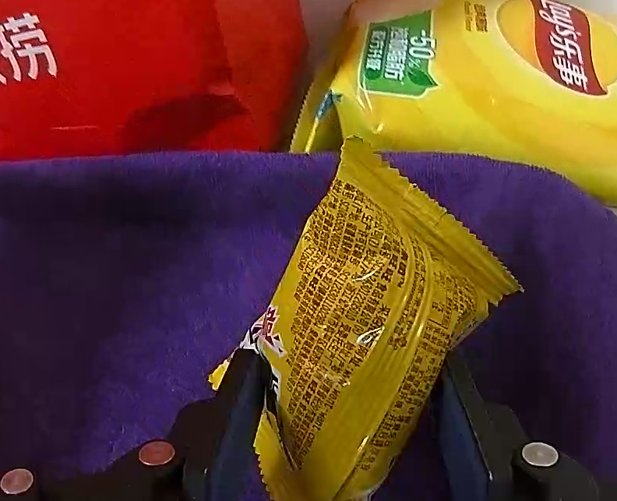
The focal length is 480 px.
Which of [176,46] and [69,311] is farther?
[69,311]

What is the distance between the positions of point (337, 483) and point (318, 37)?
0.737ft

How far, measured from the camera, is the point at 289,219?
16.8 cm

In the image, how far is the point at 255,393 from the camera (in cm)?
10.0

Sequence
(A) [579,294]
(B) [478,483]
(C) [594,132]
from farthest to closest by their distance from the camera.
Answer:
(C) [594,132] > (A) [579,294] > (B) [478,483]

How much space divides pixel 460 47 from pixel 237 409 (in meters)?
0.153

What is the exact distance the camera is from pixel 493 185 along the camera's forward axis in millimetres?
145

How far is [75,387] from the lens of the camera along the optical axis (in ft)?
0.522

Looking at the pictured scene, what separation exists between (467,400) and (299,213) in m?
0.096

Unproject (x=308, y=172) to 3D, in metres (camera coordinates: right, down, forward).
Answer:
(0.000, -0.026, 0.159)

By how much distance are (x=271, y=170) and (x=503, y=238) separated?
0.080m

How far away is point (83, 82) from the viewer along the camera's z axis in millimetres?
151

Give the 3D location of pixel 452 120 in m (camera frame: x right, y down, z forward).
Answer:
(0.050, -0.046, 0.159)

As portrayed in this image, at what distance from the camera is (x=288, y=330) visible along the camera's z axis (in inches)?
3.91

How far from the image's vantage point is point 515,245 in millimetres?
138

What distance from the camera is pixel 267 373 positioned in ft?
0.336

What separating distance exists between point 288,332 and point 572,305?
8.5cm

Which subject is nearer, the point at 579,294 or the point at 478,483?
the point at 478,483

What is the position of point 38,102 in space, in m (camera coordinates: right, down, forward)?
(-0.108, -0.057, 0.162)

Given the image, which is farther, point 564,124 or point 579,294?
point 564,124

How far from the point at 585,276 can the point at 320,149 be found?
0.330 ft

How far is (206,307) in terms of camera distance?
0.169 meters

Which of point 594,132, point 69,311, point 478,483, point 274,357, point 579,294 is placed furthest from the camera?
point 69,311
